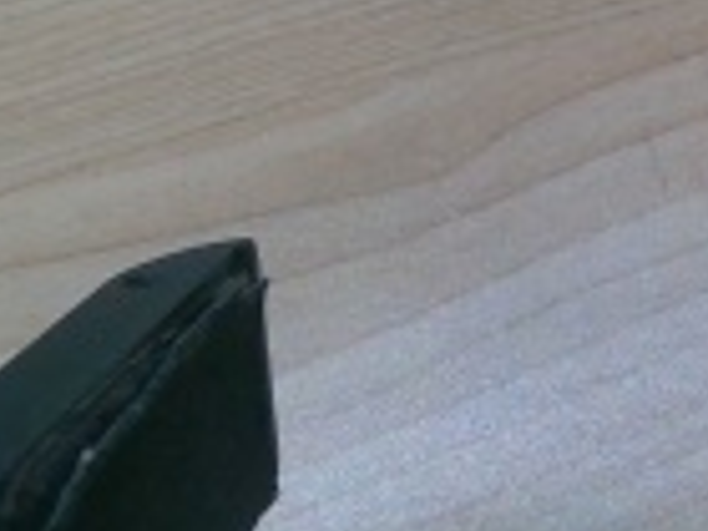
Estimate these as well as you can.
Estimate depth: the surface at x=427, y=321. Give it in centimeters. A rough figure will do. It's roughly 16 centimeters from the lens.
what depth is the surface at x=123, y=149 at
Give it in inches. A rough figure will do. It's 7 inches away.
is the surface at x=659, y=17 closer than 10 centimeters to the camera Nope
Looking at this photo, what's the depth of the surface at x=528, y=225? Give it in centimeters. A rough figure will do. Close to 16 centimeters.
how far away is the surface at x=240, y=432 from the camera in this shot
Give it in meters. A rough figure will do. Looks like 0.09 meters.
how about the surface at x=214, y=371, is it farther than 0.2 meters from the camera Nope
